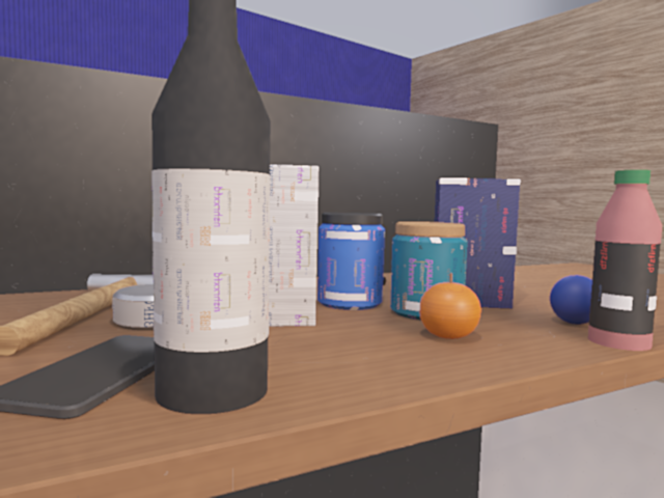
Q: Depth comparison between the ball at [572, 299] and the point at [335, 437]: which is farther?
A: the ball at [572, 299]
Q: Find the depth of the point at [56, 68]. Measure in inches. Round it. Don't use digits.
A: thirty-five inches
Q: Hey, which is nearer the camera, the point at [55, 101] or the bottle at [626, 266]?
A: the bottle at [626, 266]
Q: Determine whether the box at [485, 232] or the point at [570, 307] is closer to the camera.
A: the point at [570, 307]
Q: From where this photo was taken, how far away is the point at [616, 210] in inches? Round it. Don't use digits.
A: eighteen inches
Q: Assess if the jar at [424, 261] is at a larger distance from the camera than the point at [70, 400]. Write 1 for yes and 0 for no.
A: 1
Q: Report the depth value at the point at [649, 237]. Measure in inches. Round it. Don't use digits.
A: eighteen inches
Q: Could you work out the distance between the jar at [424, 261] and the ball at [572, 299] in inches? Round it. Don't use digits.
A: seven inches
